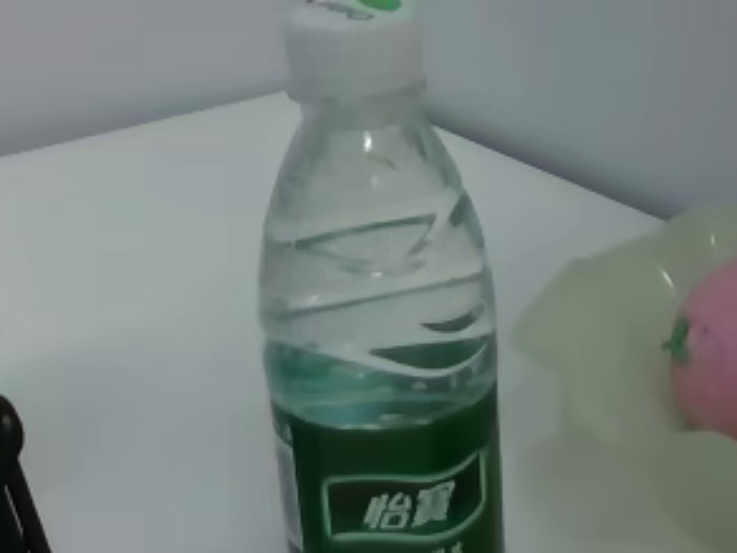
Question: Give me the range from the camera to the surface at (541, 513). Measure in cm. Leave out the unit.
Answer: 48.3

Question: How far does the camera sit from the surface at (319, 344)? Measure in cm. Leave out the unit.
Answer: 36.5

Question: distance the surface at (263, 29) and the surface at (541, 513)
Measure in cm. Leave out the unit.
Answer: 50.9

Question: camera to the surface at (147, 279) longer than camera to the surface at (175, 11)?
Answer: no

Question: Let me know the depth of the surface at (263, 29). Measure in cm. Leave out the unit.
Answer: 92.4

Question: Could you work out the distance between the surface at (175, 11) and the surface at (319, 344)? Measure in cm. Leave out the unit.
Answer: 56.9

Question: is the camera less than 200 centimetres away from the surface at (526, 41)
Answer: yes

